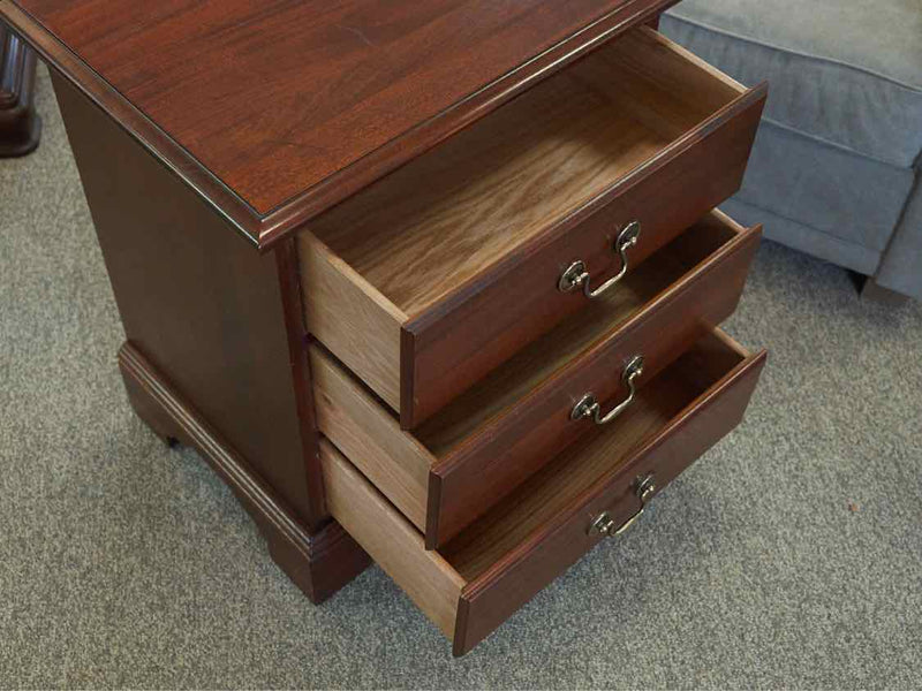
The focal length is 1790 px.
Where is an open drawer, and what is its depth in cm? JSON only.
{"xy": [523, 218], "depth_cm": 178.1}
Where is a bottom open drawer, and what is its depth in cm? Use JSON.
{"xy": [552, 495], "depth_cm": 188.9}
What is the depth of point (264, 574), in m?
2.060
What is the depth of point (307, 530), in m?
1.941
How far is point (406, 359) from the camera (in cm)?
158.5
